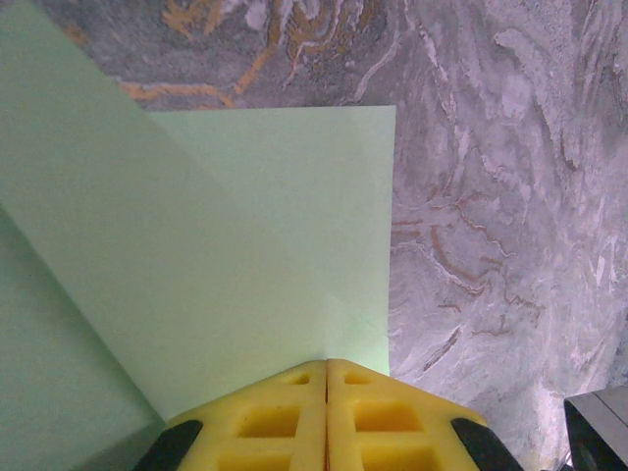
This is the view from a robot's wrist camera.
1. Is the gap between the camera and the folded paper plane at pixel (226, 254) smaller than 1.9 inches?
no
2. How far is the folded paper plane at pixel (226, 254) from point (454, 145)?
about 3.1 inches
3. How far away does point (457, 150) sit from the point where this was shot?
about 4.5 inches
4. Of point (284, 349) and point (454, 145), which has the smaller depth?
point (284, 349)
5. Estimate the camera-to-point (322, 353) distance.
about 3.6 inches
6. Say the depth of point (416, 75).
about 3.7 inches
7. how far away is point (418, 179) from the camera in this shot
about 4.1 inches
